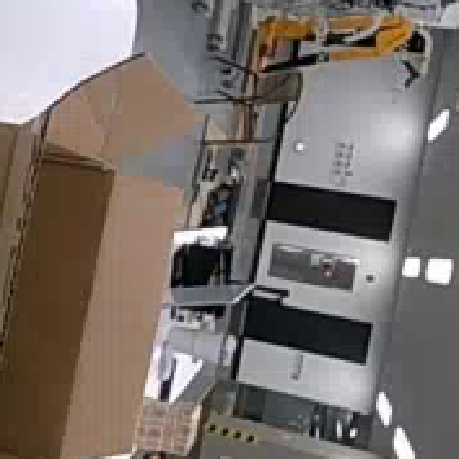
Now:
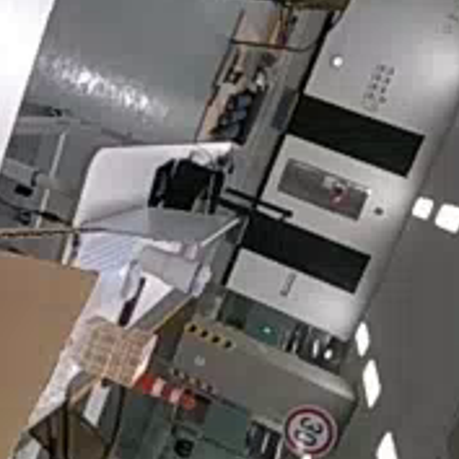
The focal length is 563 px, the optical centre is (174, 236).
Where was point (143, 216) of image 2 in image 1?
[169, 295]
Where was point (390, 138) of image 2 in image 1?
[365, 208]
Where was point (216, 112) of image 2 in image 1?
[200, 209]
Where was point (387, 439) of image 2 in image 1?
out of view
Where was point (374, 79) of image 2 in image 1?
[337, 156]
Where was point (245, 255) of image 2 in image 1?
[249, 345]
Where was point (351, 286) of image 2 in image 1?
[360, 358]
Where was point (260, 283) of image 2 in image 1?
[270, 371]
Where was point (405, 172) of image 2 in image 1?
[387, 237]
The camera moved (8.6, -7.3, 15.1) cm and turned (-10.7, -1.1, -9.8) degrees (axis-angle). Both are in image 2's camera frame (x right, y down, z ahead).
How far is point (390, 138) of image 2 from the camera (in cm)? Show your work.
In image 1: (365, 208)
Lens distortion: small
Corrected for the turn = (365, 208) rotated by (10.7, 1.1, 9.8) degrees = (393, 136)
Parallax in x = 393 - 390 = 3 px, too small to triangulate
Depth by eye ≈ 991.3 cm
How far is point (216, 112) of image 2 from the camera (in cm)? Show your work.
In image 1: (200, 209)
Lens distortion: small
Corrected for the turn = (200, 209) rotated by (10.7, 1.1, 9.8) degrees = (225, 108)
Parallax in x = 225 - 216 = 9 px, too small to triangulate
Depth by eye ≈ 480.6 cm
